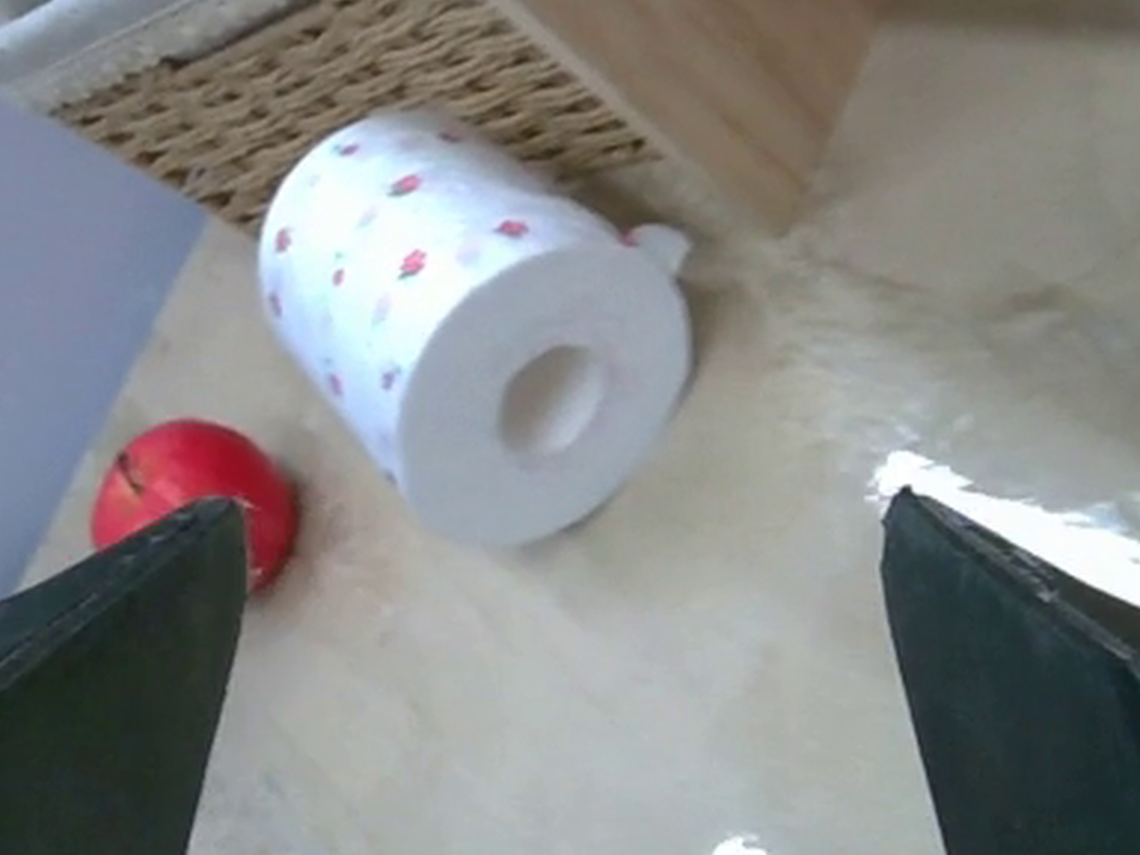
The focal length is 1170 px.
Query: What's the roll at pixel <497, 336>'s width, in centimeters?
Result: 10.2 centimeters
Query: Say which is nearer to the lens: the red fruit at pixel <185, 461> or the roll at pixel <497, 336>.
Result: the roll
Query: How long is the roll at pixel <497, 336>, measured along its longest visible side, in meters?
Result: 0.154 meters
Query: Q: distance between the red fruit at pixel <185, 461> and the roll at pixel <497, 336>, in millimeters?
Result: 187 millimeters
